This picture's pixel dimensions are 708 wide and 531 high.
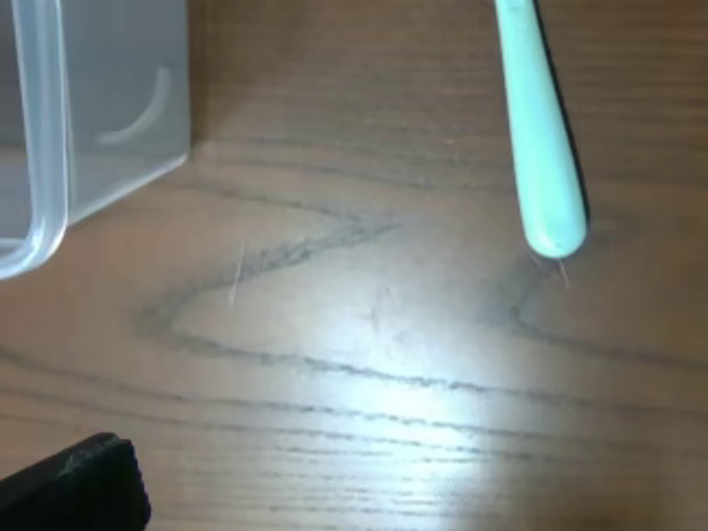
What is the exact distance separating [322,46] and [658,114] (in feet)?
0.390

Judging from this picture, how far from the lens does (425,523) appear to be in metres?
0.301

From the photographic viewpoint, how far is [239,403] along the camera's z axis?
0.302 m

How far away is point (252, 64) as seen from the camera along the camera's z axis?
10.13 inches

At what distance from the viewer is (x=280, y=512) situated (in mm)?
315

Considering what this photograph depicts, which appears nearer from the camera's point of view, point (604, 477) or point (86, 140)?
point (86, 140)

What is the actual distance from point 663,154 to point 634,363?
0.264 feet

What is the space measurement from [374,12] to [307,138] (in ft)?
0.167

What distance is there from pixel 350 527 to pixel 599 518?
0.105 meters

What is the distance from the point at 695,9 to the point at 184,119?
0.183m

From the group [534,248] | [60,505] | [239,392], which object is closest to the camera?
[60,505]

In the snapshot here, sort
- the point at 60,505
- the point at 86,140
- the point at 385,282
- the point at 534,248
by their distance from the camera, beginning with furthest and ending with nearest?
the point at 385,282 > the point at 534,248 > the point at 86,140 > the point at 60,505

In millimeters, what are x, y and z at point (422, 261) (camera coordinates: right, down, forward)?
(27, -2, 265)

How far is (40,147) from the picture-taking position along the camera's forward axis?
17.5 centimetres

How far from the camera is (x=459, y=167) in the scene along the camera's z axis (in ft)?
0.822

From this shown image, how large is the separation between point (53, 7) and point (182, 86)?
0.320ft

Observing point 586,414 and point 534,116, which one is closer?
point 534,116

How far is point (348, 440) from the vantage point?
29.6 cm

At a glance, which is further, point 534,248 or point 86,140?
point 534,248

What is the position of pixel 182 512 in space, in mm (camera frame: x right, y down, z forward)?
(-72, 107, 326)

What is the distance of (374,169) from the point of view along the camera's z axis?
0.258 m

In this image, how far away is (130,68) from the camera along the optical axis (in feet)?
0.783

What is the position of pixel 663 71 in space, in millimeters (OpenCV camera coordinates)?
(104, -66, 224)
